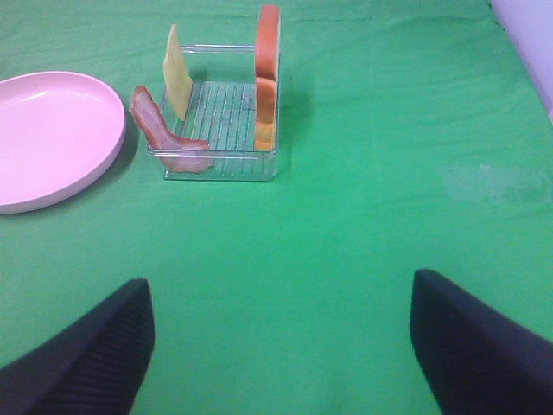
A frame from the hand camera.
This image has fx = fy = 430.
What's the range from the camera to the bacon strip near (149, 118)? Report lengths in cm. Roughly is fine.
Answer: 44 centimetres
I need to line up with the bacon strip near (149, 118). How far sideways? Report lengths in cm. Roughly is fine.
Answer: Left: 12 centimetres
